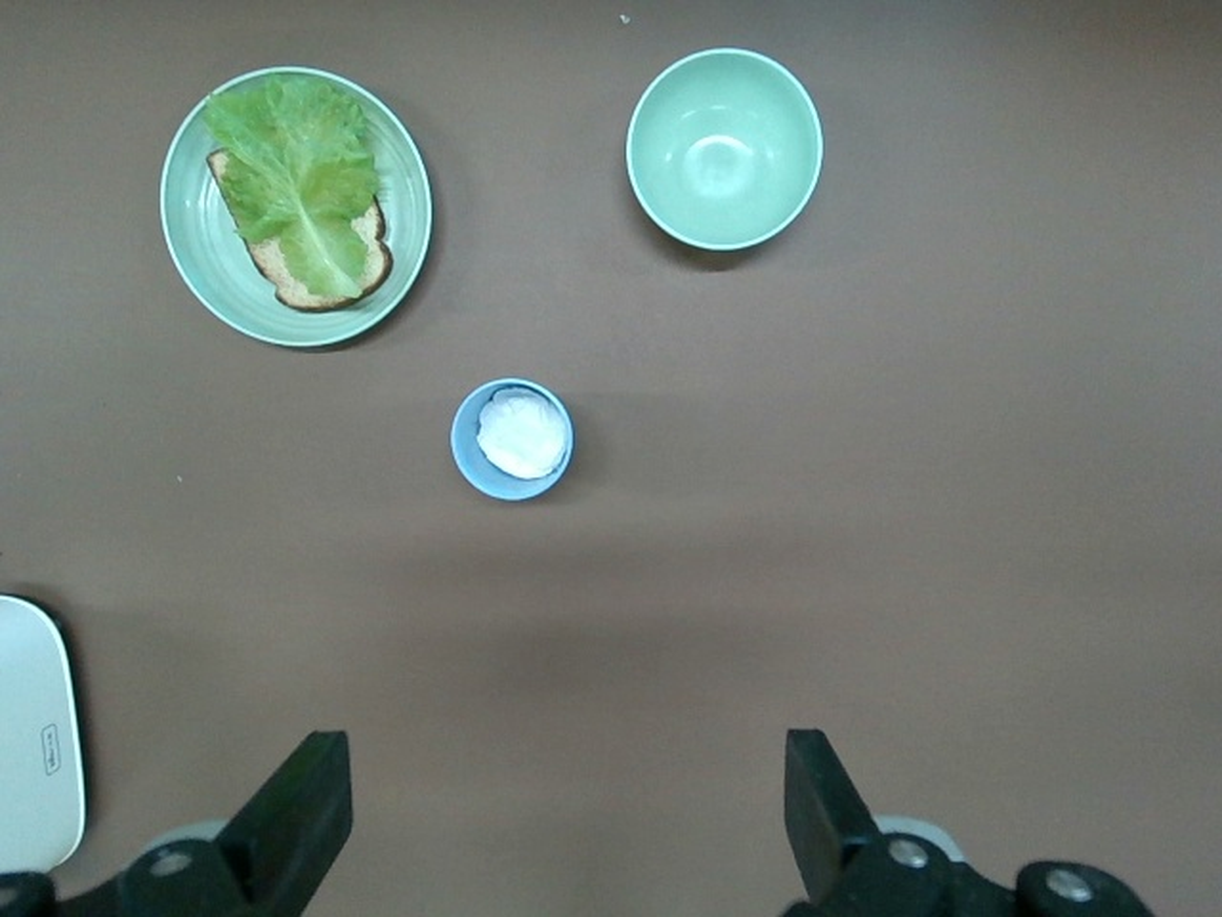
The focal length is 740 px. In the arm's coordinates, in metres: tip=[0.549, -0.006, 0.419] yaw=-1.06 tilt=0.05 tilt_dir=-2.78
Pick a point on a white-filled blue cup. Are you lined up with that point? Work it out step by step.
White-filled blue cup: pixel (493, 482)
Going straight down, the gripper lands at: (608, 469)
Offset right in the image ~ -0.079 m
Offset up in the image ~ 0.002 m
Image right, in the arm's axes = (cos(yaw), sin(yaw)) = (cos(-1.06), sin(-1.06)) = (0.489, -0.872)
Image up, in the arm's axes = (-sin(yaw), cos(yaw)) = (0.872, 0.489)
Move = offset right * image right + offset up * image up = -0.079 * (0.489, -0.872) + 0.002 * (0.872, 0.489) = (-0.037, 0.070) m
New position = tip + move = (0.549, -0.006) + (-0.037, 0.070) = (0.512, 0.064) m
Length of the move = sqrt((-0.037)**2 + 0.070**2) = 0.079 m
Lined up (within 0.02 m)? 0.079 >= 0.02, so no
